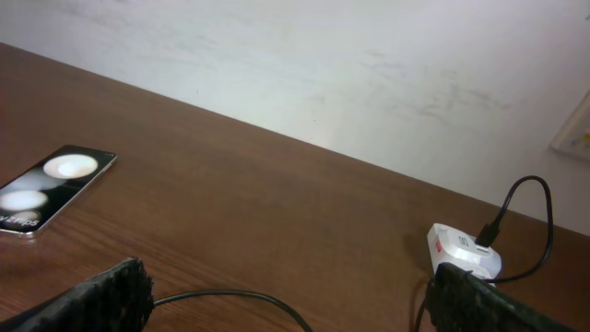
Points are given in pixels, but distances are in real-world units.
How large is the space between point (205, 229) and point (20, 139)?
30.2 cm

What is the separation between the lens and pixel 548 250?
46.4 centimetres

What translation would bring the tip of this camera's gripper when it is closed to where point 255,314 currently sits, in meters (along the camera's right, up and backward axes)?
(-0.033, -0.101, -0.176)

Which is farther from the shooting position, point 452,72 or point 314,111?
point 314,111

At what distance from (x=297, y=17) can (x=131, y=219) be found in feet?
1.422

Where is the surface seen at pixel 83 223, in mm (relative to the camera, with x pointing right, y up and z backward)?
(-220, -62, -312)

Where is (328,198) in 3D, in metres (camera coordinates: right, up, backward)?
(0.057, -0.053, -0.469)

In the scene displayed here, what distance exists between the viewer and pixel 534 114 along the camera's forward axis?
0.514 metres

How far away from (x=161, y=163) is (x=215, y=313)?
258mm

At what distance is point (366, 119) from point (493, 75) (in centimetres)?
22.3

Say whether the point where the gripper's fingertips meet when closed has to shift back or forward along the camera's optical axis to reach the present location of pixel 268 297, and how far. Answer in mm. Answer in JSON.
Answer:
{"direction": "forward", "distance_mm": 194}

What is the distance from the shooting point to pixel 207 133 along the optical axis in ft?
1.861

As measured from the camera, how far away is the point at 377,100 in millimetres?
568

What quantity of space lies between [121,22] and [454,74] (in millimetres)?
672

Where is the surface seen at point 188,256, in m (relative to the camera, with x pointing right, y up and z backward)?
(-0.107, -0.095, -0.308)

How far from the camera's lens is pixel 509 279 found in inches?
15.42

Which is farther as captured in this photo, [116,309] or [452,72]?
[452,72]

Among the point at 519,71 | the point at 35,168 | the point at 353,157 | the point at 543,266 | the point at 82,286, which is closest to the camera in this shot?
the point at 82,286

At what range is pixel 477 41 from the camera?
0.490 m

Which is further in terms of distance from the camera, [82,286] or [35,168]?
[35,168]

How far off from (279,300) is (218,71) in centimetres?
48.6

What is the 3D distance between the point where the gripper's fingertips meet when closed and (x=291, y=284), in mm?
233

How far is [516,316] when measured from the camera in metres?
0.061

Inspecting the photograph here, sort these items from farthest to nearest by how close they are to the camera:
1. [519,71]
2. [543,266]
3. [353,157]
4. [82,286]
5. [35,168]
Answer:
[353,157] → [519,71] → [543,266] → [35,168] → [82,286]

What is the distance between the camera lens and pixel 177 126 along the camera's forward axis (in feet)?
1.836

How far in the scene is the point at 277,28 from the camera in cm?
55.8

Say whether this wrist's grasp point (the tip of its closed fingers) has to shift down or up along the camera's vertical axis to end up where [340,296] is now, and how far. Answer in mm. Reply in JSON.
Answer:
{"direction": "down", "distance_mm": 102}
